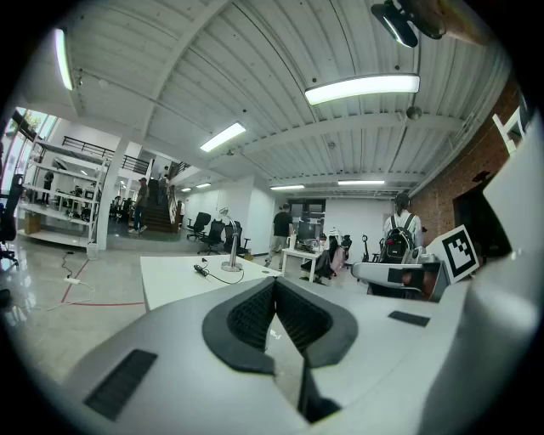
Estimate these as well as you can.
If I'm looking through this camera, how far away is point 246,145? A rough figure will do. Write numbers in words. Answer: two hundred sixty-two centimetres
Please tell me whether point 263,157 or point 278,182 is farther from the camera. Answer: point 278,182
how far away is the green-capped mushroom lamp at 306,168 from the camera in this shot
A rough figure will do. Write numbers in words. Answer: not in view
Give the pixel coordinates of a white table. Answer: 169,285
